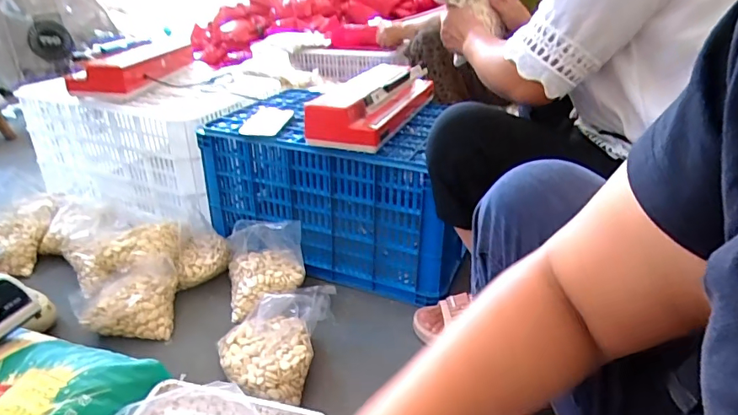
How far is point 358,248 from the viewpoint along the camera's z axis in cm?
96.5

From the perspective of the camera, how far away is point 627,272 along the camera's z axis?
0.28 meters

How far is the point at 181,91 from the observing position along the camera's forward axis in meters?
1.22

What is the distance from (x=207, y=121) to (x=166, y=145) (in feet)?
0.37

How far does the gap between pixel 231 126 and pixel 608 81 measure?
0.73 m

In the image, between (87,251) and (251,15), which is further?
(251,15)

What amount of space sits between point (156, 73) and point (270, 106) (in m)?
0.41

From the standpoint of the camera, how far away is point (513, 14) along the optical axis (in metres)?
1.01

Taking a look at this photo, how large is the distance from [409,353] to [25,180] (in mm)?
1004

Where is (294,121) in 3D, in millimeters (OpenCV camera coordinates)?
(-160, -184, 1017)

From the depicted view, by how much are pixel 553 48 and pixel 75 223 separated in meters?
1.03

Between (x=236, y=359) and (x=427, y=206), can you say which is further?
(x=427, y=206)

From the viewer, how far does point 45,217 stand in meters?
1.11

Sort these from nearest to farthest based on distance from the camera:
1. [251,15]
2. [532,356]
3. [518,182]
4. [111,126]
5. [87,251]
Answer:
[532,356], [518,182], [87,251], [111,126], [251,15]

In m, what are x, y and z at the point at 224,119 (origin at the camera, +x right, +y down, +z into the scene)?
(-0.321, -0.196, 1.053)

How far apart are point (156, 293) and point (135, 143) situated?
0.41 m

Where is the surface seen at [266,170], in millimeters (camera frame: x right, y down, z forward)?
(-213, -76, 983)

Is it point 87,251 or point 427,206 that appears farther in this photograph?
point 87,251

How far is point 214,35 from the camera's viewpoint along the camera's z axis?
217.6 cm

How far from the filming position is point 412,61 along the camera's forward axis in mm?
1538

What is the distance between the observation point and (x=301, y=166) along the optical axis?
0.94m

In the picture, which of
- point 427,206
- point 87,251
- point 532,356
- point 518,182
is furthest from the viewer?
point 87,251

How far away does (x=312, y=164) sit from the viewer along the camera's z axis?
930 millimetres
